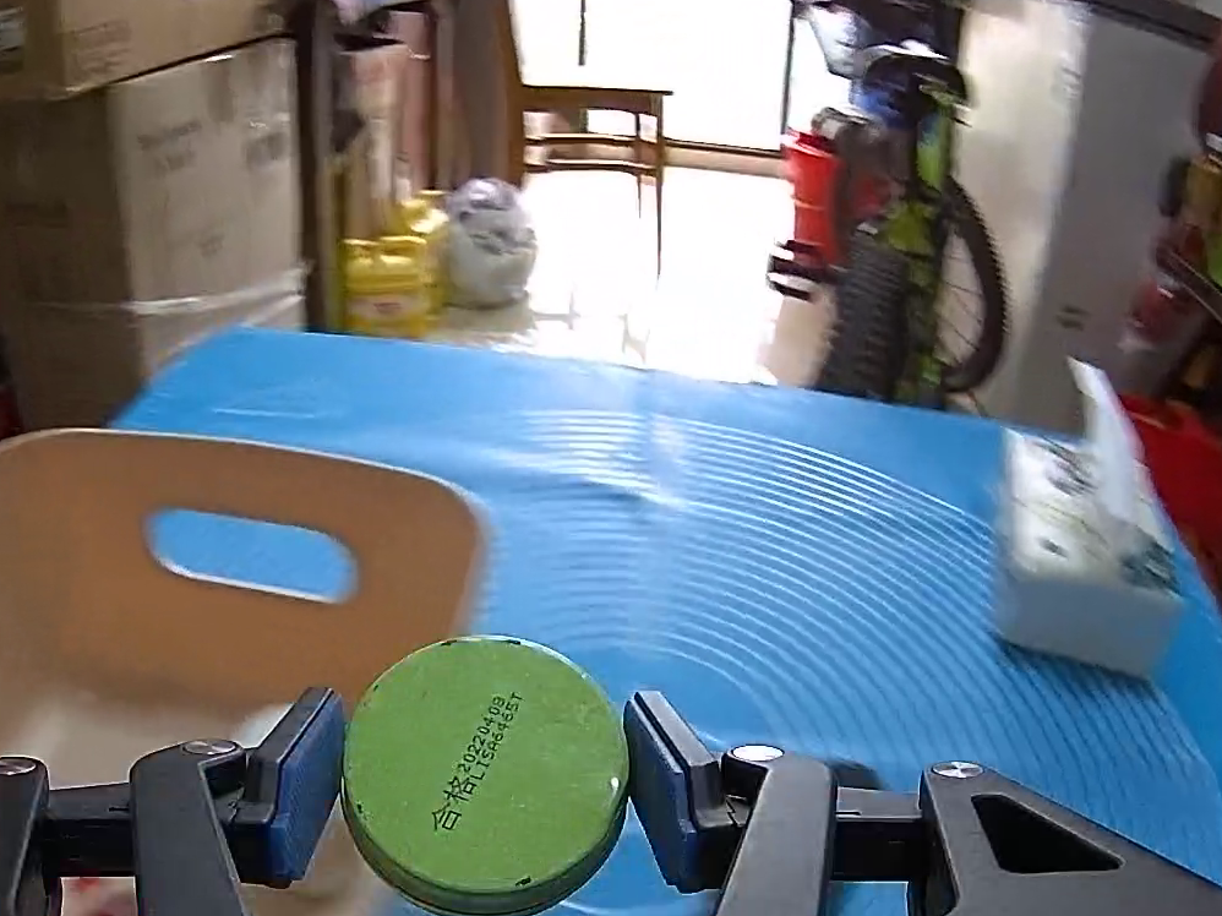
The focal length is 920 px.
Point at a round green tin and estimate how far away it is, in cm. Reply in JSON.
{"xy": [485, 777], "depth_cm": 11.3}
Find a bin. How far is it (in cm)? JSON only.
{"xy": [3, 598], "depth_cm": 31.7}
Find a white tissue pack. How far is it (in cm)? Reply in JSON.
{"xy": [1085, 550], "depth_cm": 35.9}
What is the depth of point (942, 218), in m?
0.94
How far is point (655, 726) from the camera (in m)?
0.11
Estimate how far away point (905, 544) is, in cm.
45.5
